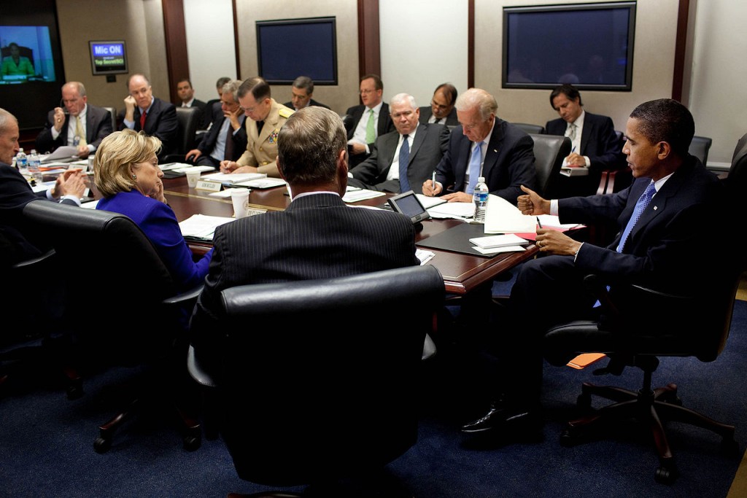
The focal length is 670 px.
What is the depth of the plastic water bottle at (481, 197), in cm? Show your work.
Opposite edges: (483, 177), (477, 222)
Real span ≈ 21.6 cm
Apparent span = √((483 - 477)² + (222 - 177)²) = 45 px
Depth = focal length × real span / apparent span = 670 × 21.6 / 45 = 321.6 cm
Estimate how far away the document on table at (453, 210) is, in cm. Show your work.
Opposite edges: (427, 210), (474, 211)
Real span ≈ 23.7 cm
Apparent span = √((474 - 427)² + (211 - 210)²) = 47 px
Depth = focal length × real span / apparent span = 670 × 23.7 / 47 = 337.9 cm
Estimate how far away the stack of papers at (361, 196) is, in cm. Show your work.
Opposite edges: (342, 197), (385, 193)
Real span ≈ 24.2 cm
Apparent span = √((385 - 342)² + (197 - 193)²) = 43 px
Depth = focal length × real span / apparent span = 670 × 24.2 / 43 = 377.1 cm
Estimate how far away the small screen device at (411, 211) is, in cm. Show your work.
Opposite edges: (388, 199), (422, 225)
Real span ≈ 19.8 cm
Apparent span = √((422 - 388)² + (225 - 199)²) = 43 px
Depth = focal length × real span / apparent span = 670 × 19.8 / 43 = 308.5 cm
